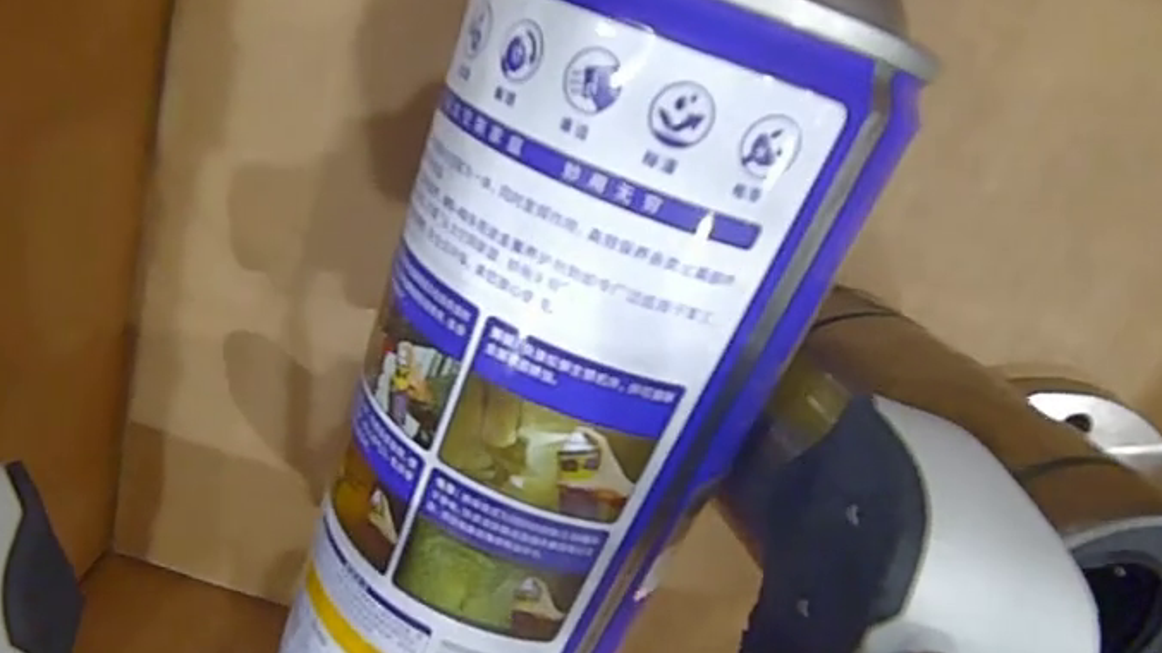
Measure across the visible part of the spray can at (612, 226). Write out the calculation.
Physical span ≈ 5.4 cm
Edges: (432, 130), (804, 328)
Span in the image = √((804 − 432)² + (328 − 130)²) = 421 px
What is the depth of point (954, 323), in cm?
16.0
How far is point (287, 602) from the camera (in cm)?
21.6
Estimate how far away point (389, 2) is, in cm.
14.5
